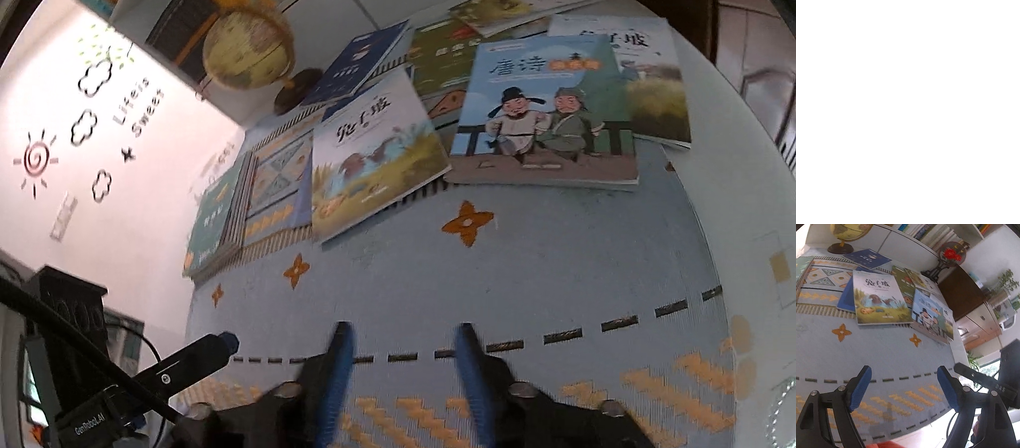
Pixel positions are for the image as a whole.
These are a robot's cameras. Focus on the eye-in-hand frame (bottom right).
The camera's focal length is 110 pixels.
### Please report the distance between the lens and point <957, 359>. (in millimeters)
Approximately 405 millimeters.

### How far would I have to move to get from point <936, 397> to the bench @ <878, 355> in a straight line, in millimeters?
Around 196 millimeters, point to point.

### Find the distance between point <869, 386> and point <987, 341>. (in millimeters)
Approximately 1804 millimeters.

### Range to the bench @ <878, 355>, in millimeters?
It's roughly 221 millimeters from the lens.

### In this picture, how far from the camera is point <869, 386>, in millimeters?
Close to 178 millimeters.

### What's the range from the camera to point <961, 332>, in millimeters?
It's about 781 millimeters away.

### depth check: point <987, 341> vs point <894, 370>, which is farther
The farther one is point <987, 341>.

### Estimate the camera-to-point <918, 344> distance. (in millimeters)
The camera is 307 millimeters from point <918, 344>.

